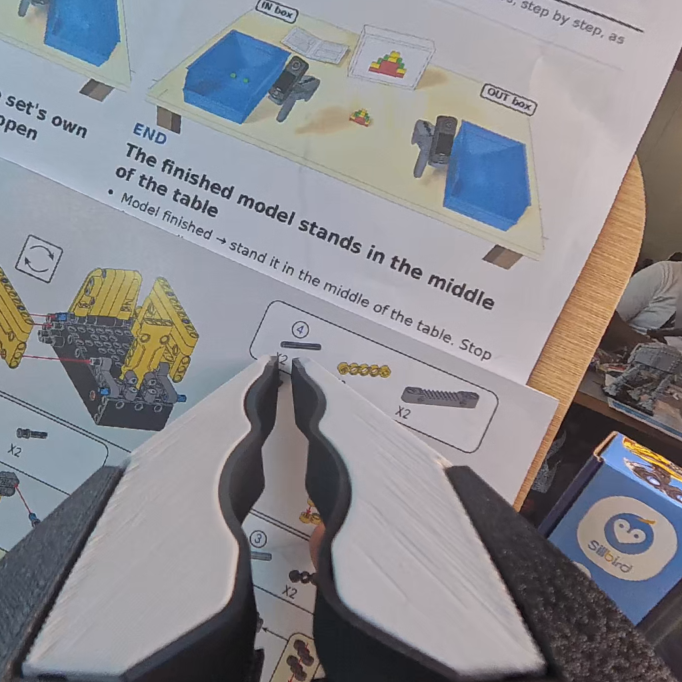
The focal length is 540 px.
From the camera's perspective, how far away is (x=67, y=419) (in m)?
0.151

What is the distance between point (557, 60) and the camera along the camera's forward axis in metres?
0.174

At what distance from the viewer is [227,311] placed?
15.6 centimetres

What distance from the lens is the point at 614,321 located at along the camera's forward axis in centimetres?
197.8

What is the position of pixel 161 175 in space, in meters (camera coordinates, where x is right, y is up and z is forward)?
(-0.056, 0.048, 0.166)

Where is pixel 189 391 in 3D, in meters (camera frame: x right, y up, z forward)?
(-0.045, -0.016, 0.153)

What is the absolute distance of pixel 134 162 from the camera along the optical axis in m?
0.166

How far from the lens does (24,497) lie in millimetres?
146

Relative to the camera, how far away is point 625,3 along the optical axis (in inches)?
7.04

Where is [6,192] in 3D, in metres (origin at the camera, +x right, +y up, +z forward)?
(-0.102, 0.043, 0.160)

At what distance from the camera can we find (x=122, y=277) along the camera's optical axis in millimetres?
157

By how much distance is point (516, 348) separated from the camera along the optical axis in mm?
159
